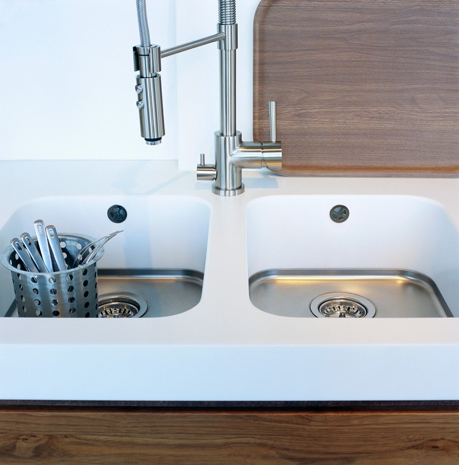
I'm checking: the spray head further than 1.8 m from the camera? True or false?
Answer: False
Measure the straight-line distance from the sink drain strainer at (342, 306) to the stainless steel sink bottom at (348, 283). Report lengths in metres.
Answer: 0.07
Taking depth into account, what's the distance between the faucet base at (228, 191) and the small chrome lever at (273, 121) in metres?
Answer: 0.14
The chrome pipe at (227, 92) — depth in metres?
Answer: 1.46
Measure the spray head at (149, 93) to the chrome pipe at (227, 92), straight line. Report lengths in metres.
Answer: 0.16
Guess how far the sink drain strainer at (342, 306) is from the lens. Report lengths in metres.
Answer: 1.52
